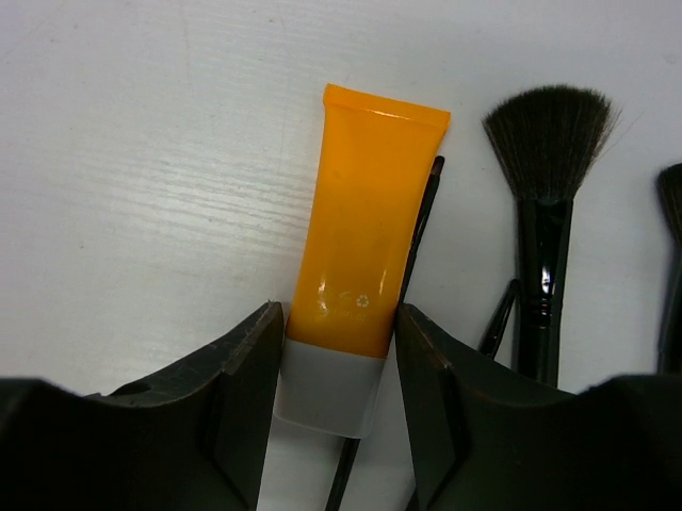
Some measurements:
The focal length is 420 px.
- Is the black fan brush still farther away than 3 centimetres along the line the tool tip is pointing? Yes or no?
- Yes
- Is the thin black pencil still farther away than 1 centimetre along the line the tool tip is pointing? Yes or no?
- Yes
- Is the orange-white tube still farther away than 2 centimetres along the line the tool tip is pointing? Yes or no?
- No
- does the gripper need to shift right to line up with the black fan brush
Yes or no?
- Yes
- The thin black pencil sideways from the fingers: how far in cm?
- 3 centimetres right
